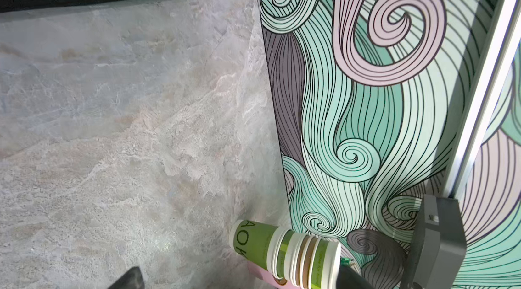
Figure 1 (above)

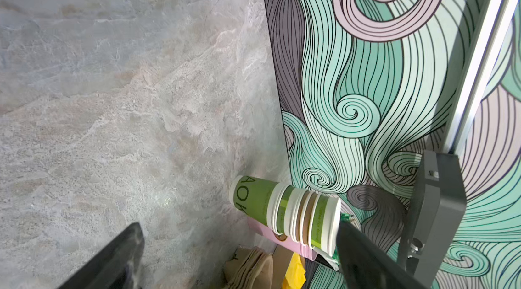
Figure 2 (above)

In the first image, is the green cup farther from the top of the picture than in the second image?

yes

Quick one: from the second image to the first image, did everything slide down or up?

down

